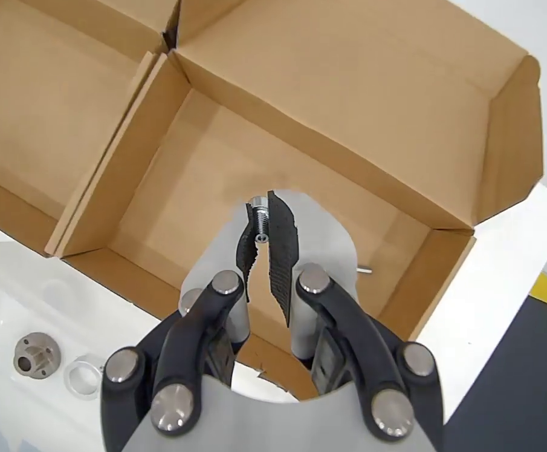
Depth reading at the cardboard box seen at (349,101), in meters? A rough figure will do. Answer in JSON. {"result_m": 0.26}
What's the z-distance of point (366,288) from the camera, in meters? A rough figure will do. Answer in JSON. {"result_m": 0.32}
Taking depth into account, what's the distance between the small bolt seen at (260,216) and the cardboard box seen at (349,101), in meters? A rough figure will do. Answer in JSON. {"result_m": 0.19}
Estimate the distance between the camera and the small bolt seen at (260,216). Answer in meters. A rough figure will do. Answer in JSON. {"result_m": 0.13}
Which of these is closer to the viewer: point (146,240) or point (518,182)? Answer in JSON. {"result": "point (518,182)"}
